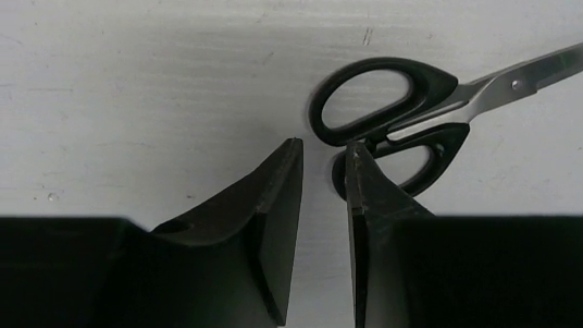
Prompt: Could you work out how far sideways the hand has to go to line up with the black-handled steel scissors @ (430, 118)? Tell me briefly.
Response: 4.3cm to the right, more or less.

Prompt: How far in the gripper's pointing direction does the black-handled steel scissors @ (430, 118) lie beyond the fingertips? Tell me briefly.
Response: Something like 2.6cm.

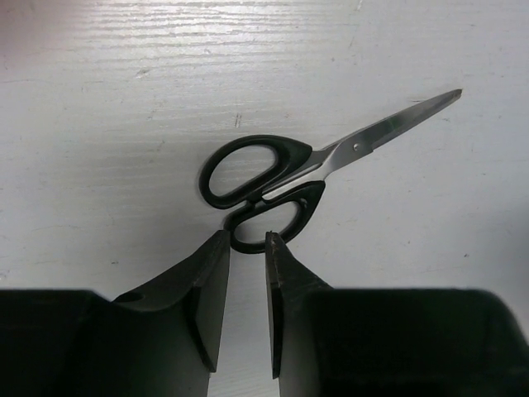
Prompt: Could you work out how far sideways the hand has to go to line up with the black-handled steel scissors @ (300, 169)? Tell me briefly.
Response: 2.8cm to the right, more or less.

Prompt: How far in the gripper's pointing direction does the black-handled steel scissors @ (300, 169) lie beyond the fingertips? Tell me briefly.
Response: Something like 4.3cm.

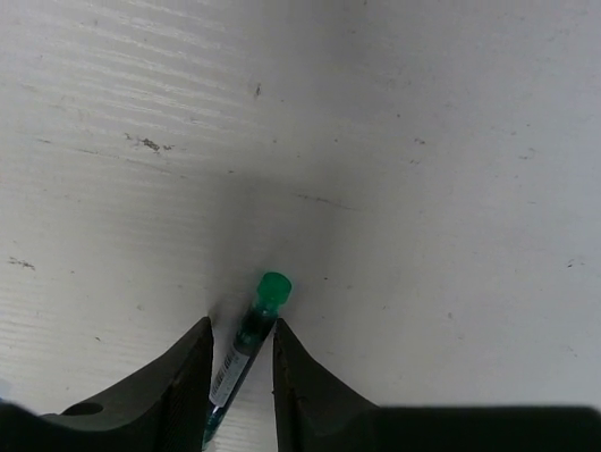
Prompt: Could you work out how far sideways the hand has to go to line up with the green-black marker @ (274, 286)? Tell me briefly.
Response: 1.0cm to the right, more or less.

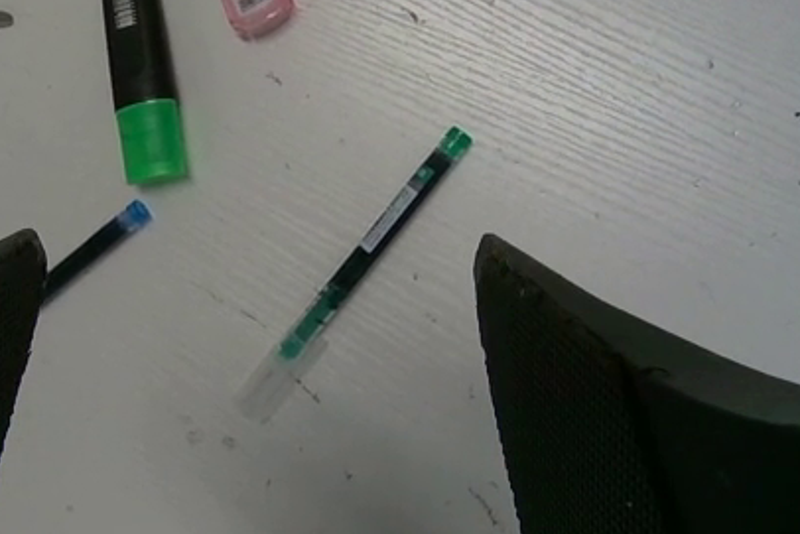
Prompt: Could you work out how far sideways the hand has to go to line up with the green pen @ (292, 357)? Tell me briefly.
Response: 0.7cm to the right, more or less.

